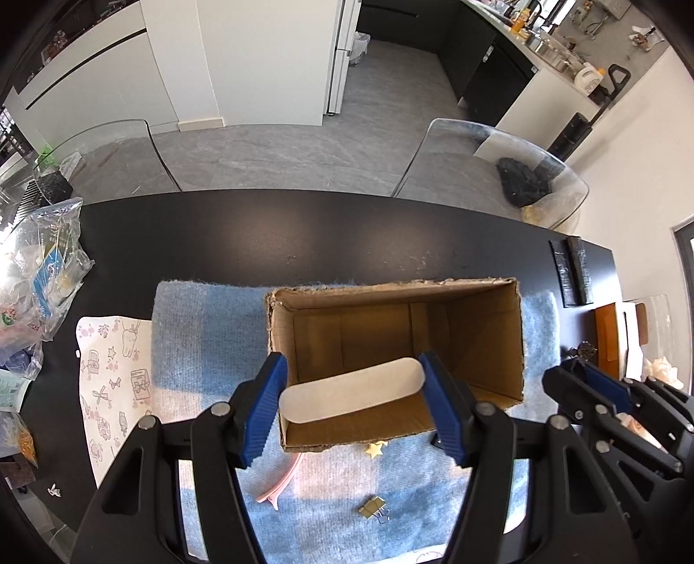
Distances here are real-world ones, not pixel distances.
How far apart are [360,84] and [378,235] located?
1.751 m

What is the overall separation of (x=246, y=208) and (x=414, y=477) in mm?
430

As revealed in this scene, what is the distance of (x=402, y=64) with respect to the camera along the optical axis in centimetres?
166.0

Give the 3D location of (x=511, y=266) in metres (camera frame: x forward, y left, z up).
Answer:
(0.395, -0.269, 0.035)

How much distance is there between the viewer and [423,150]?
366 mm

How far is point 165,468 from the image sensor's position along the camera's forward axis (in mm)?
48

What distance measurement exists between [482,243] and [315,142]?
1203 mm

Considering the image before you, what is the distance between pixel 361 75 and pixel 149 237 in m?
1.961

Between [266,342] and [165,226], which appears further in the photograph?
[165,226]

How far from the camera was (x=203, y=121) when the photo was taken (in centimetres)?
116.4

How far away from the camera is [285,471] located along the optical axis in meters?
0.249

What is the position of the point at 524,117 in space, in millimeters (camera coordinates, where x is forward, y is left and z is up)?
(1016, -942, 931)

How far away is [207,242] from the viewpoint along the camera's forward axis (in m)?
0.329

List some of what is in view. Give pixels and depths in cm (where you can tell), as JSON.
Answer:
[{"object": "blue-and-white cloth", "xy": [195, 329], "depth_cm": 26.8}, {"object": "open cardboard box", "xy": [477, 329], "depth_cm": 24.8}, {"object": "yellow star", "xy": [374, 449], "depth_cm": 26.2}, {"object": "gold binder clip", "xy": [372, 506], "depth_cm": 24.3}, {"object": "patterned sheet", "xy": [113, 390]}, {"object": "pink hair clip", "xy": [279, 483], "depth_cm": 23.6}]

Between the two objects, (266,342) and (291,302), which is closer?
(291,302)

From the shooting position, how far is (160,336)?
0.252 m

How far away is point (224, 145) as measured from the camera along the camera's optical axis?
3.937 ft

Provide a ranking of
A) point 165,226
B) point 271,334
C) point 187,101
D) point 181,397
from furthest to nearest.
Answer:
point 187,101, point 165,226, point 181,397, point 271,334
